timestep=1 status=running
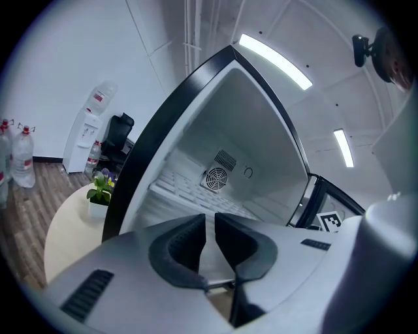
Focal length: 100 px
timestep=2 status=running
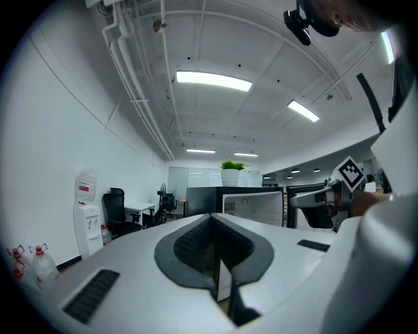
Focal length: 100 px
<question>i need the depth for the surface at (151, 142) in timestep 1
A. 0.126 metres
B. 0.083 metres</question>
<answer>B</answer>
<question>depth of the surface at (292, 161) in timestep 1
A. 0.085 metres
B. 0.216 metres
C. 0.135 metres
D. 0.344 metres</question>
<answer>B</answer>
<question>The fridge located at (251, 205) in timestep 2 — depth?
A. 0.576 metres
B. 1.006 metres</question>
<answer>A</answer>
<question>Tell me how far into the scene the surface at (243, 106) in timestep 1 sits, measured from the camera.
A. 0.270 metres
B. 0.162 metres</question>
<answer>B</answer>
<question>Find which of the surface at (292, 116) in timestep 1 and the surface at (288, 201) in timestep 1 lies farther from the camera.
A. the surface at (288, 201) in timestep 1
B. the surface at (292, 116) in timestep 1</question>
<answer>B</answer>
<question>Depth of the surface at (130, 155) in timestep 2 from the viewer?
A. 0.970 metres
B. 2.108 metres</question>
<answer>B</answer>
